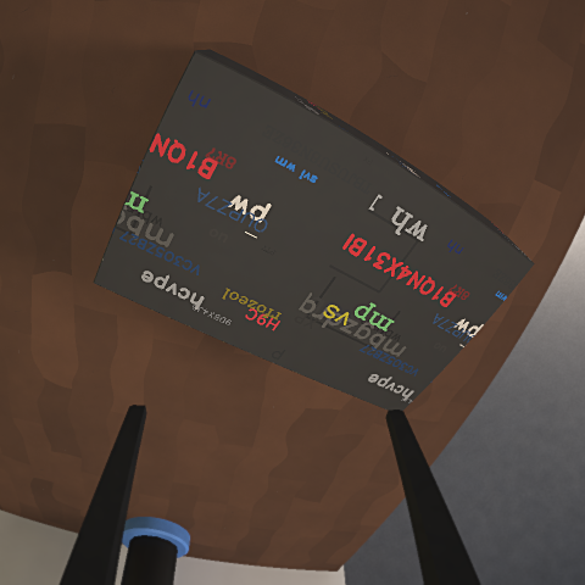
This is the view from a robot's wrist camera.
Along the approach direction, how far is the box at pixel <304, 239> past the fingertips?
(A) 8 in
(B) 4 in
(B) 4 in
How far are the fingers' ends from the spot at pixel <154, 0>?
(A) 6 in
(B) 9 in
(B) 9 in
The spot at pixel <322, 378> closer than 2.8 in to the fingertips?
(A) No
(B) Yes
(A) No
